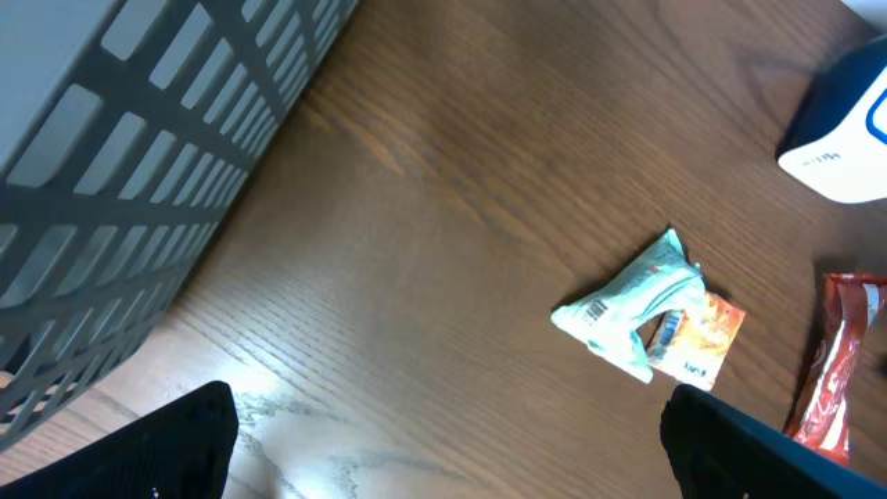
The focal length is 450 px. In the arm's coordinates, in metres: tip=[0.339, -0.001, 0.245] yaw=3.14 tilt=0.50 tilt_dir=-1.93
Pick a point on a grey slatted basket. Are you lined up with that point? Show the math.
Grey slatted basket: at (128, 165)
Going straight down, the gripper lands at: (382, 296)
Gap right in the image ≈ -0.092 m
Gap up in the image ≈ 0.062 m
Image right, in the arm's axes = (cos(yaw), sin(yaw)) = (cos(3.14), sin(3.14)) = (-1.000, 0.002)
Image up, in the arm's axes = (-sin(yaw), cos(yaw)) = (-0.002, -1.000)
Move = gap right × image right + gap up × image up = -0.092 × (-1.000, 0.002) + 0.062 × (-0.002, -1.000) = (0.092, -0.062) m
Target = tip + move = (0.339, -0.001) + (0.092, -0.062) = (0.431, -0.063) m
Distance to move = √(0.092² + (-0.062)²) = 0.111 m
Lined up (within 0.02 m)? 0.111 ≥ 0.02, so no
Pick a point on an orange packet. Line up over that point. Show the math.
Orange packet: at (690, 344)
Going straight down, the gripper lands at: (382, 296)
Gap right in the image ≈ 0.245 m
Gap up in the image ≈ -0.039 m
Image right, in the arm's axes = (cos(yaw), sin(yaw)) = (cos(3.14), sin(3.14)) = (-1.000, 0.002)
Image up, in the arm's axes = (-sin(yaw), cos(yaw)) = (-0.002, -1.000)
Move = gap right × image right + gap up × image up = 0.245 × (-1.000, 0.002) + (-0.039) × (-0.002, -1.000) = (-0.245, 0.039) m
Target = tip + move = (0.339, -0.001) + (-0.245, 0.039) = (0.094, 0.038) m
Distance to move = √((-0.245)² + 0.039²) = 0.248 m
Lined up before the move (within 0.02 m)? 0.248 ≥ 0.02, so no
